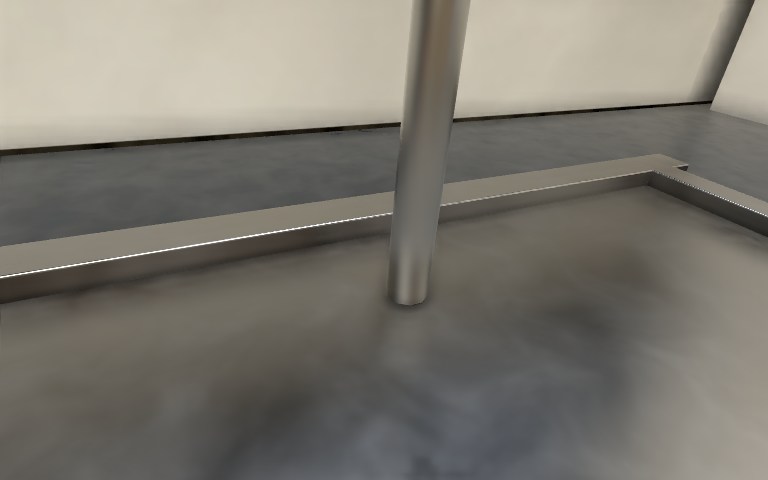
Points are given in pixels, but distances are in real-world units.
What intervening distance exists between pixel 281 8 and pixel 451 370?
48.5 cm

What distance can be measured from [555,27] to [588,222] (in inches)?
18.96

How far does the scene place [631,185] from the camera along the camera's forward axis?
1.569ft

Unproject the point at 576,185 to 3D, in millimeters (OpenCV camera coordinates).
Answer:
(181, -51, 437)

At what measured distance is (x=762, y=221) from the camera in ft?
1.324

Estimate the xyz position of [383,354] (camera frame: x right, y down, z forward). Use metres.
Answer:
(0.000, 0.060, 0.244)

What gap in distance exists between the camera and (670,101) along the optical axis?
97.0cm

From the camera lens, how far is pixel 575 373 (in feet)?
0.794

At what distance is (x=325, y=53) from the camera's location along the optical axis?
1.956 ft

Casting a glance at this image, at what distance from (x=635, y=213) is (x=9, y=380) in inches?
18.19

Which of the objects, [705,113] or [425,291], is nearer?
[425,291]

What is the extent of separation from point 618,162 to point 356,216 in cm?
31.8

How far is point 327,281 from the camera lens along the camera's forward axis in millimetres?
297

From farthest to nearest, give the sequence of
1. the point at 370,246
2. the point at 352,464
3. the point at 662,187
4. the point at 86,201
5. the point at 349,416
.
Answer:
the point at 662,187 > the point at 86,201 > the point at 370,246 > the point at 349,416 > the point at 352,464

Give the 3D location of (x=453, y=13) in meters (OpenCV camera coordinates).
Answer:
(0.030, -0.098, 0.202)

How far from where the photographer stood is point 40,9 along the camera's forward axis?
1.479 feet

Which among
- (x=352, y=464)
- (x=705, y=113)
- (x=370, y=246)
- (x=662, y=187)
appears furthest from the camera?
(x=705, y=113)

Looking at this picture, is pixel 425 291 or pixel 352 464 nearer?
pixel 352 464

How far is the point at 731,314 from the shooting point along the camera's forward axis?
0.978 ft

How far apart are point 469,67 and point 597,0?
0.258 metres

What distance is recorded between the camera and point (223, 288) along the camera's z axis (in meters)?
0.283

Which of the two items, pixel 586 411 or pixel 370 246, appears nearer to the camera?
pixel 586 411

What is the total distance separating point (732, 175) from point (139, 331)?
706mm
